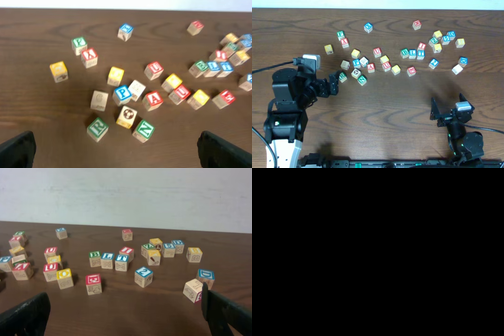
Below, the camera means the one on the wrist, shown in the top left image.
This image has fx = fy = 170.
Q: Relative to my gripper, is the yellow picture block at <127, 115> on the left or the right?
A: Right.
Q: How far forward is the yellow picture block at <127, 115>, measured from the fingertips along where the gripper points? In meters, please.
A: Approx. 0.198 m.
